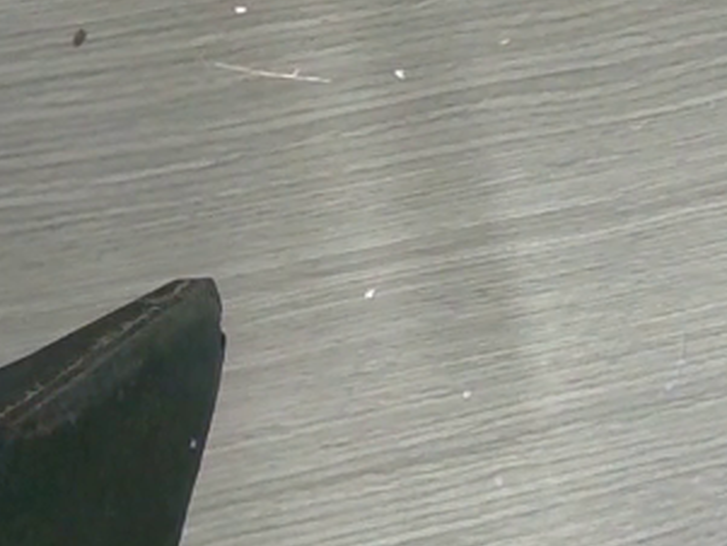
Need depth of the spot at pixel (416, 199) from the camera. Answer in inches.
13.7
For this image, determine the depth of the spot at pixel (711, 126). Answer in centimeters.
34.5
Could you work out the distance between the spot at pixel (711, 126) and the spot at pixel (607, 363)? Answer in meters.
0.089
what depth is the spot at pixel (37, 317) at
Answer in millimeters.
351
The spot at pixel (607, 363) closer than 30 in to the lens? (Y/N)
Y
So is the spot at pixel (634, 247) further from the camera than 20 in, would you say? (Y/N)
N
